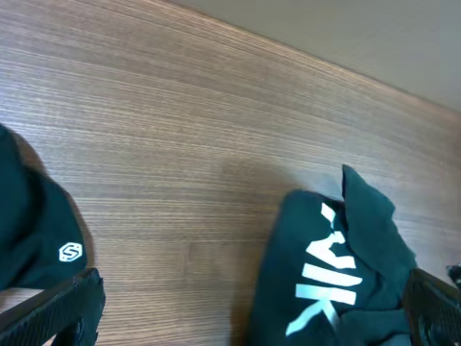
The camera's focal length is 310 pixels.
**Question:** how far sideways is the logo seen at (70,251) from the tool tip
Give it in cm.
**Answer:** 16.4 cm to the left

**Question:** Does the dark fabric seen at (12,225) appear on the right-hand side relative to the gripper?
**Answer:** no

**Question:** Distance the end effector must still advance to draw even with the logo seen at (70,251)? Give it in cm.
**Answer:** 14.6 cm

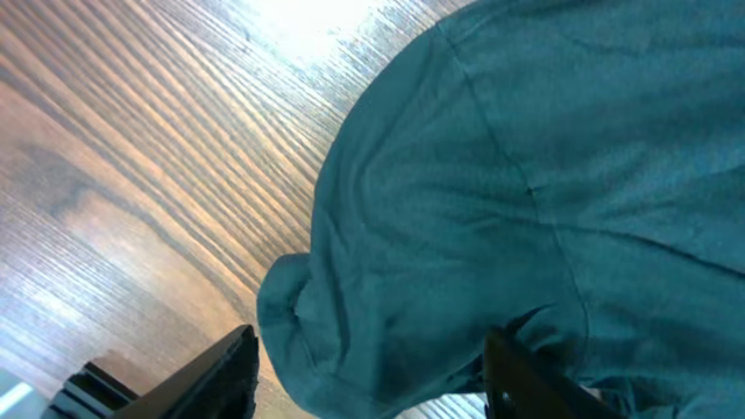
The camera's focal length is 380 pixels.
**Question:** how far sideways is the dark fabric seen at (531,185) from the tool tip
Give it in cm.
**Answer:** 8.7 cm to the right

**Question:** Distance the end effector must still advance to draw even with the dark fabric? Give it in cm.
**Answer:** 12.0 cm

